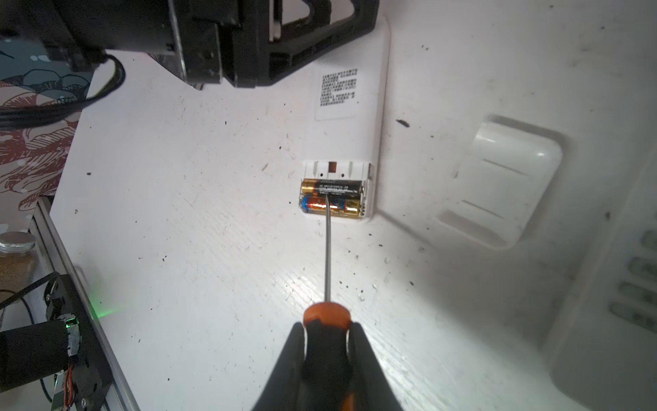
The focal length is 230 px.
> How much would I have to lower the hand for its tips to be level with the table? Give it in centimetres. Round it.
6 cm
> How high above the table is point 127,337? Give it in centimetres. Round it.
0 cm
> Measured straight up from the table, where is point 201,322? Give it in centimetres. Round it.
0 cm
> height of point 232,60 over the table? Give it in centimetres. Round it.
9 cm
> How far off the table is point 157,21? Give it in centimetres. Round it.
10 cm
